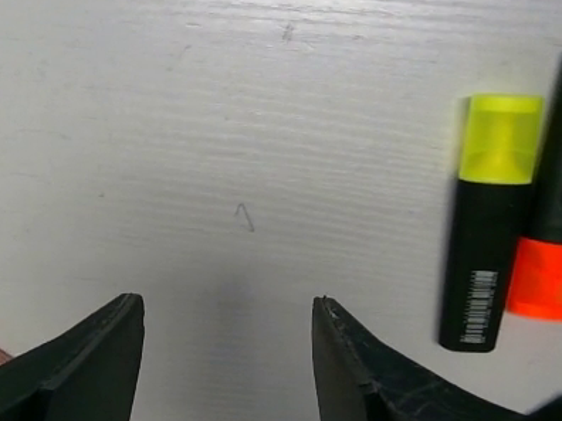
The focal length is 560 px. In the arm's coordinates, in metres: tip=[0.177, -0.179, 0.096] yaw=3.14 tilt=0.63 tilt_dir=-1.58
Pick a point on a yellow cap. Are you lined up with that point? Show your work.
Yellow cap: at (503, 122)
Going straight down, the gripper lands at: (234, 232)
Error right in the image ~ 0.100 m
Error up in the image ~ 0.045 m
Image right, in the arm's axes = (cos(yaw), sin(yaw)) = (cos(3.14), sin(3.14)) = (-1.000, 0.002)
Image up, in the arm's axes = (-sin(yaw), cos(yaw)) = (-0.002, -1.000)
Move = error right * image right + error up * image up = 0.100 * (-1.000, 0.002) + 0.045 * (-0.002, -1.000) = (-0.100, -0.045) m
Target = tip + move = (0.177, -0.179) + (-0.100, -0.045) = (0.077, -0.224) m
Length of the move = sqrt((-0.100)**2 + (-0.045)**2) = 0.110 m
Lined up (within 0.02 m)? 0.110 >= 0.02, so no
